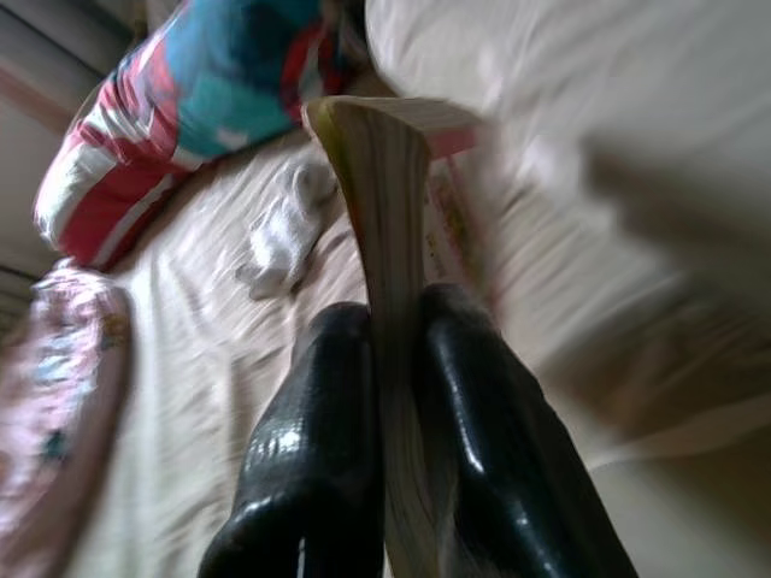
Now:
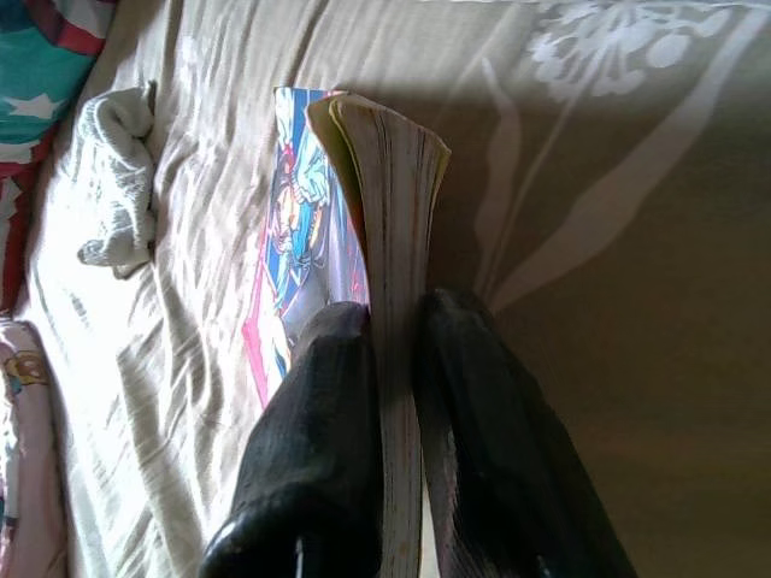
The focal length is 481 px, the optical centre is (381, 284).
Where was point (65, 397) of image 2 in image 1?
[141, 369]
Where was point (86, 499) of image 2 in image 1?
[136, 466]
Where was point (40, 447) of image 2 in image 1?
[103, 401]
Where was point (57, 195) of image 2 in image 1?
[207, 205]
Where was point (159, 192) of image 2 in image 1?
[320, 250]
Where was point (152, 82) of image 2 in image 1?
hidden
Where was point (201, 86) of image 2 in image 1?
hidden
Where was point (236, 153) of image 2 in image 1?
hidden
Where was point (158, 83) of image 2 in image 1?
hidden
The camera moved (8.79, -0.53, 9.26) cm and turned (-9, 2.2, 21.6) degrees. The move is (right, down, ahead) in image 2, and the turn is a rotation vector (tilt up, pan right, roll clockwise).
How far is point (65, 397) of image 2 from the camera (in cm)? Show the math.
In image 1: (141, 369)
Lens distortion: small
Corrected for the turn = (141, 369) rotated by (9, -2.2, -21.6) degrees = (159, 380)
Parallax in x = 159 - 65 = 94 px
Pixels from centre = 159 - 381 = -222 px
Depth = (focal length * move right - pixels from centre * move ahead) / parallax = (481 * 8.79 - (-222) * 9.26) / 94 = (4227.99 - (-2055.72)) / 94 = 6283.71 / 94 = 66.8 cm
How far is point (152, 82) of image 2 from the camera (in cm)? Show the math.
In image 1: hidden, so can't triangulate
Estimated depth ~ 46.1 cm
